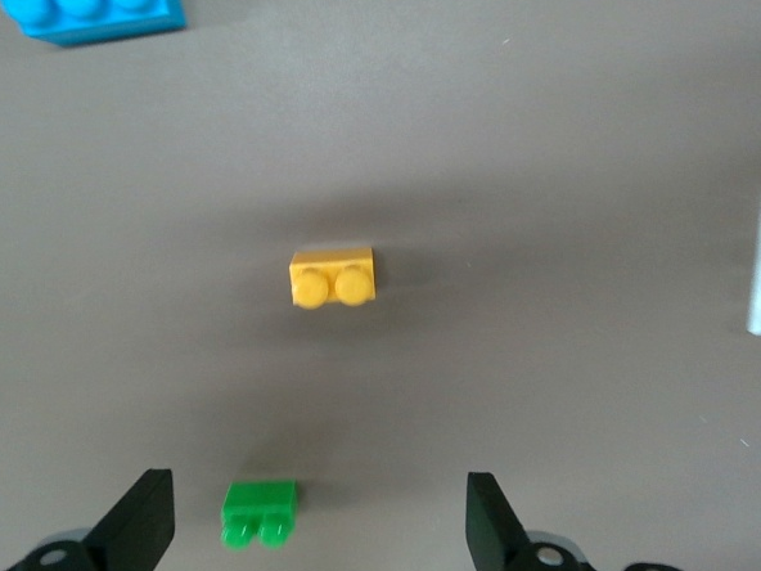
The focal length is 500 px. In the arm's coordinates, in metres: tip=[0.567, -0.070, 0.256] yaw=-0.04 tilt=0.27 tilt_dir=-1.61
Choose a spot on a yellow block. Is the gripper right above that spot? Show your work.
Yellow block: at (322, 275)
Going straight down, the gripper lands at: (338, 280)
Offset right in the picture ≈ -0.012 m
Offset up in the picture ≈ 0.003 m
Picture right, in the arm's axes = (cos(yaw), sin(yaw)) = (cos(-0.04), sin(-0.04)) = (0.999, -0.040)
Picture up, in the arm's axes = (-sin(yaw), cos(yaw)) = (0.040, 0.999)
Move = offset right * picture right + offset up * picture up = -0.012 * (0.999, -0.040) + 0.003 * (0.040, 0.999) = (-0.012, 0.003) m
Goal = tip + move = (0.567, -0.070) + (-0.012, 0.003) = (0.555, -0.067) m
Length of the move = sqrt((-0.012)^2 + 0.003^2) = 0.012 m
Lined up (within 0.02 m)? 0.012 < 0.02, so yes
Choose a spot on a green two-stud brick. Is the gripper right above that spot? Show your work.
Green two-stud brick: at (260, 508)
Going straight down, the gripper lands at: (338, 280)
Offset right in the picture ≈ -0.077 m
Offset up in the picture ≈ -0.218 m
Picture right, in the arm's axes = (cos(yaw), sin(yaw)) = (cos(-0.04), sin(-0.04)) = (0.999, -0.040)
Picture up, in the arm's axes = (-sin(yaw), cos(yaw)) = (0.040, 0.999)
Move = offset right * picture right + offset up * picture up = -0.077 * (0.999, -0.040) + (-0.218) * (0.040, 0.999) = (-0.086, -0.215) m
Goal = tip + move = (0.567, -0.070) + (-0.086, -0.215) = (0.481, -0.285) m
Length of the move = sqrt((-0.086)^2 + (-0.215)^2) = 0.232 m
Lined up (within 0.02 m)? 0.232 >= 0.02, so no
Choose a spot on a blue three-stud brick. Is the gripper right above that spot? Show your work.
Blue three-stud brick: at (57, 12)
Going straight down, the gripper lands at: (338, 280)
Offset right in the picture ≈ -0.170 m
Offset up in the picture ≈ 0.177 m
Picture right, in the arm's axes = (cos(yaw), sin(yaw)) = (cos(-0.04), sin(-0.04)) = (0.999, -0.040)
Picture up, in the arm's axes = (-sin(yaw), cos(yaw)) = (0.040, 0.999)
Move = offset right * picture right + offset up * picture up = -0.170 * (0.999, -0.040) + 0.177 * (0.040, 0.999) = (-0.163, 0.184) m
Goal = tip + move = (0.567, -0.070) + (-0.163, 0.184) = (0.404, 0.114) m
Length of the move = sqrt((-0.163)^2 + 0.184^2) = 0.246 m
Lined up (within 0.02 m)? 0.246 >= 0.02, so no
